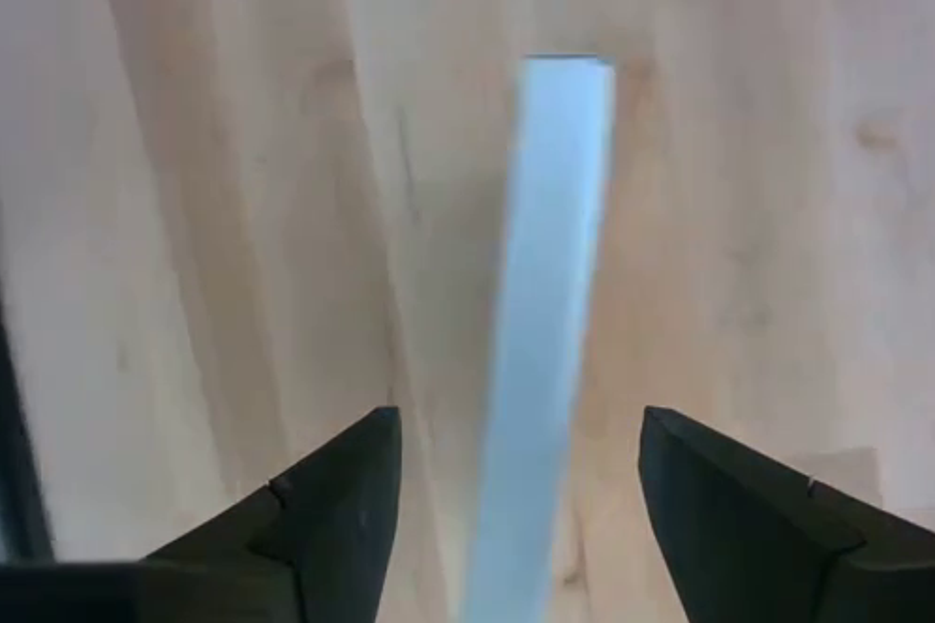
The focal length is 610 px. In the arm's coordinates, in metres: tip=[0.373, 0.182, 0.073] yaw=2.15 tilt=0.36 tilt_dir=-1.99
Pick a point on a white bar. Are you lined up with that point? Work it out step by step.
White bar: pixel (537, 319)
Going straight down, the gripper lands at: (527, 440)
Offset right in the image ≈ 0.002 m
Offset up in the image ≈ 0.021 m
Image right, in the arm's axes = (cos(yaw), sin(yaw)) = (cos(2.15), sin(2.15)) = (-0.547, 0.837)
Image up, in the arm's axes = (-sin(yaw), cos(yaw)) = (-0.837, -0.547)
Move = offset right * image right + offset up * image up = 0.002 * (-0.547, 0.837) + 0.021 * (-0.837, -0.547) = (-0.019, -0.010) m
New position = tip + move = (0.373, 0.182) + (-0.019, -0.010) = (0.354, 0.172) m
Distance to move = sqrt((-0.019)^2 + (-0.010)^2) = 0.021 m
Lined up (within 0.02 m)? 0.021 >= 0.02, so no
